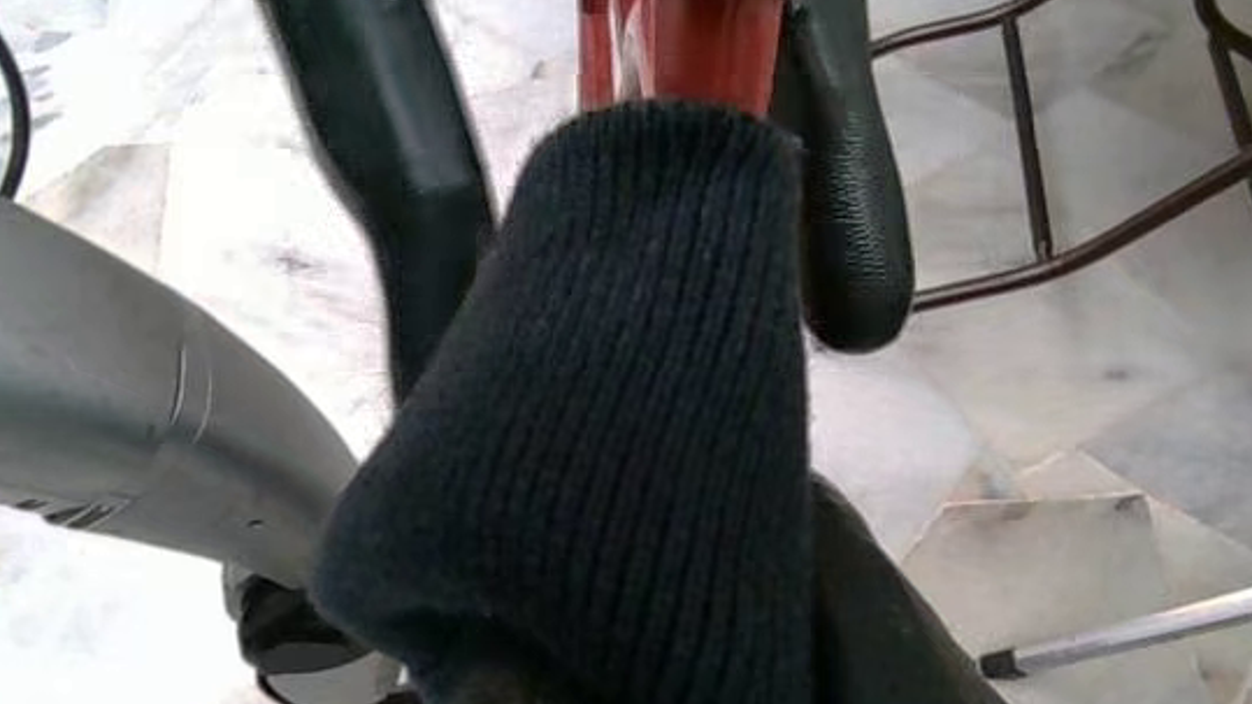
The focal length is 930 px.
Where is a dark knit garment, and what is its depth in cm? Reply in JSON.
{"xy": [584, 484], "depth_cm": 5.8}
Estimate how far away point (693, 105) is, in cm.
6.3
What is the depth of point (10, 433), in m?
0.289
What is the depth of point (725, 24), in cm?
6.4
